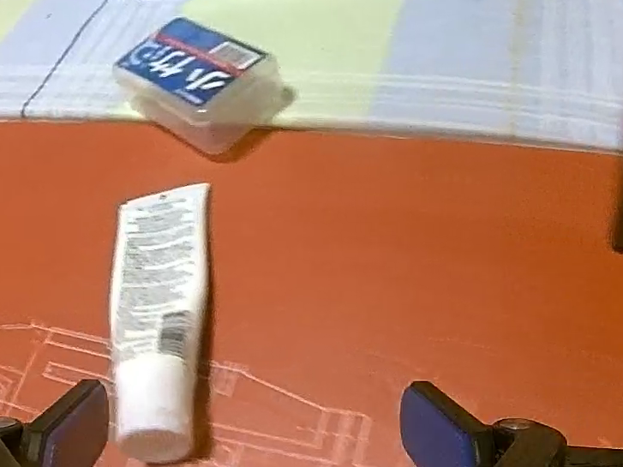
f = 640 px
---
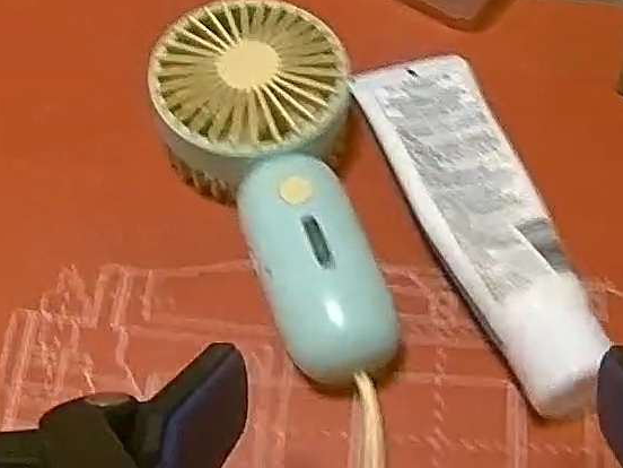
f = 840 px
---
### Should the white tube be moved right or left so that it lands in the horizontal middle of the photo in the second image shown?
left

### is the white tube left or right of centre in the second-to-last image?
left

